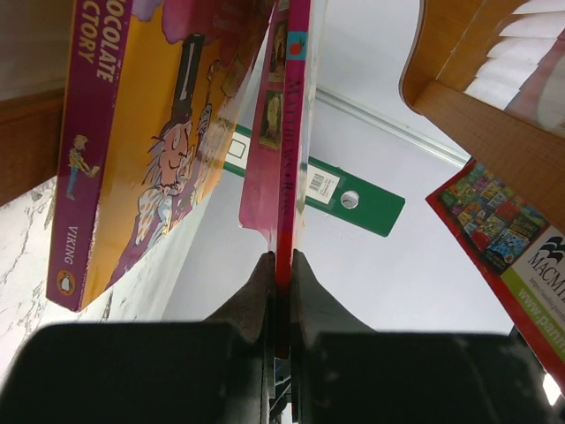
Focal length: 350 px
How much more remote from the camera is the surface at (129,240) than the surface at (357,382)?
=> 8.8 centimeters
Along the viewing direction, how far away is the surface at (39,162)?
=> 8.0 centimeters
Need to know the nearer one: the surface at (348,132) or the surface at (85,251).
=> The surface at (85,251)
